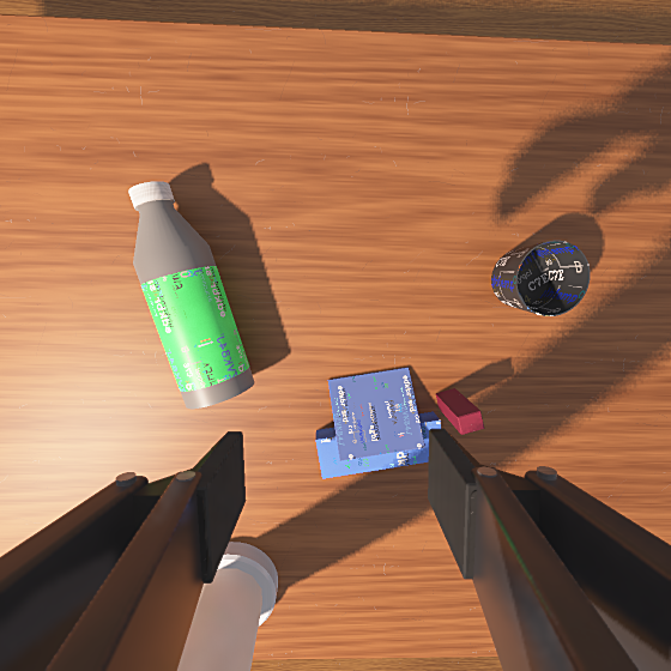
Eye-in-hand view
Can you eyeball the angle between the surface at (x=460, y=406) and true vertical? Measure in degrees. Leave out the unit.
0

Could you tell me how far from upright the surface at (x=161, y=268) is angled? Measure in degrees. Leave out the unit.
88

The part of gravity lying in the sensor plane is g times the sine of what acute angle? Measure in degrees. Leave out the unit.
10

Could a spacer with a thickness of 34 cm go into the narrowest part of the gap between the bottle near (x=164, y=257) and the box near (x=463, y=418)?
No.

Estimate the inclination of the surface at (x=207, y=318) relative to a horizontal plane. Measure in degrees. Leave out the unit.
38

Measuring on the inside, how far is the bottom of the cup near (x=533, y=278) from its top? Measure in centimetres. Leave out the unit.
5

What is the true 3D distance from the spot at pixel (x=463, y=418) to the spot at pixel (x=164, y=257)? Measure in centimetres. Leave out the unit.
26

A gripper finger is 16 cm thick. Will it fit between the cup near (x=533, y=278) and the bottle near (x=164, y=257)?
Yes.

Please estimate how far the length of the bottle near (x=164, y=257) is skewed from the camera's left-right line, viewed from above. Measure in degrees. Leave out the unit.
74

